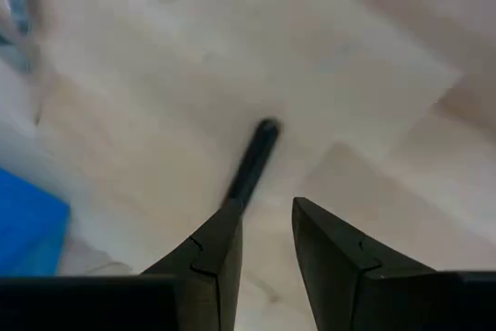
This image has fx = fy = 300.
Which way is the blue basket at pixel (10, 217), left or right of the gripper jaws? left
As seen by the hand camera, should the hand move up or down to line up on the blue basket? down
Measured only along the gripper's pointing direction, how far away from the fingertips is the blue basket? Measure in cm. 2.5
